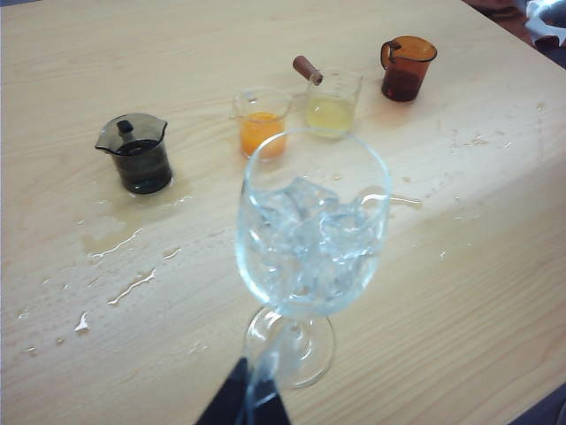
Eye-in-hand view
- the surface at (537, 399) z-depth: 312 mm
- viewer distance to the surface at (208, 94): 514 mm
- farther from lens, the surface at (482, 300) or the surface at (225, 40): the surface at (225, 40)
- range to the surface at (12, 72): 515 mm
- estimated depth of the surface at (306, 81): 543 mm
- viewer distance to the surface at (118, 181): 418 mm
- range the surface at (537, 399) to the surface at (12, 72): 669 mm
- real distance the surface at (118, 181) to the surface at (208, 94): 169 mm
